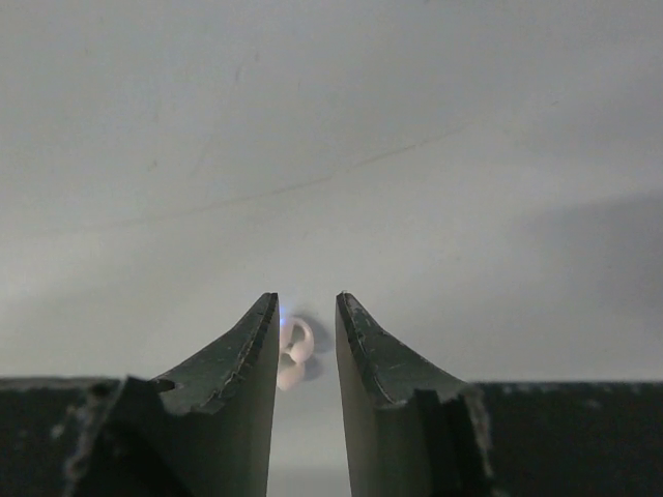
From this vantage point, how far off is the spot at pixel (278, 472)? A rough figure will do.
about 30 cm
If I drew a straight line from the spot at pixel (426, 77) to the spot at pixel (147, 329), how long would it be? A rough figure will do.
about 22 cm
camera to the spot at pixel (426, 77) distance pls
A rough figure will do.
about 23 cm
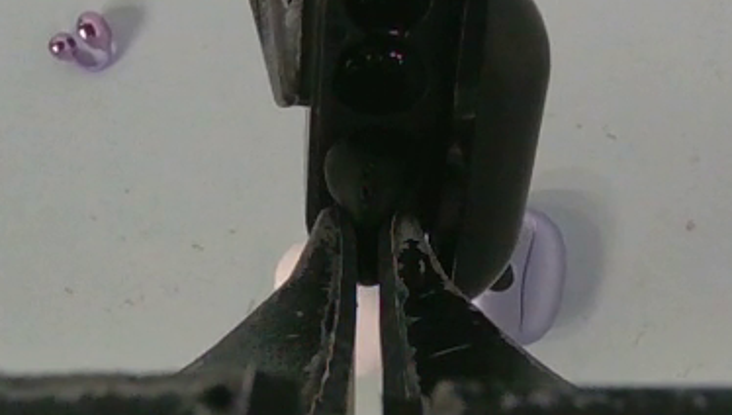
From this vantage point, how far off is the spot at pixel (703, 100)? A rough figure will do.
about 40 cm
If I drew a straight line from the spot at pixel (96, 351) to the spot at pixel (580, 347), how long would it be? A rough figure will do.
about 23 cm
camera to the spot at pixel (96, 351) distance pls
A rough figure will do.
about 40 cm
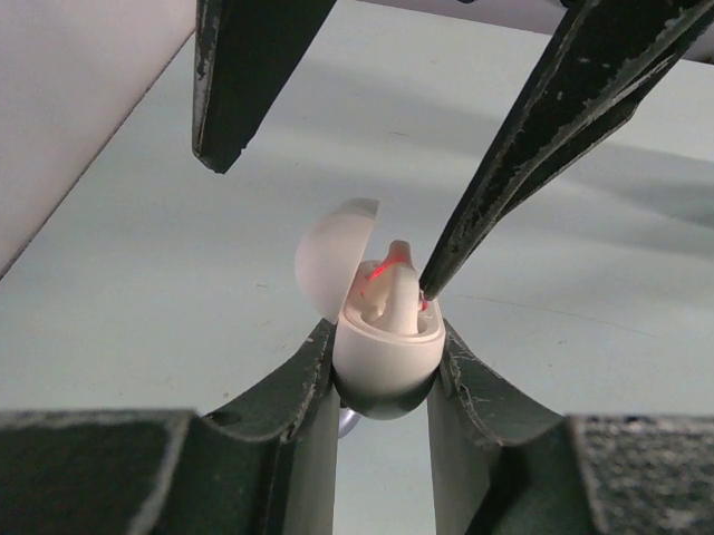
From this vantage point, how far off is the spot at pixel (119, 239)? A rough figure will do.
about 50 cm
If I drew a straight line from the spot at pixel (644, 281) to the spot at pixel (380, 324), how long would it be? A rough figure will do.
about 44 cm
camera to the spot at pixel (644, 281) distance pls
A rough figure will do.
about 45 cm
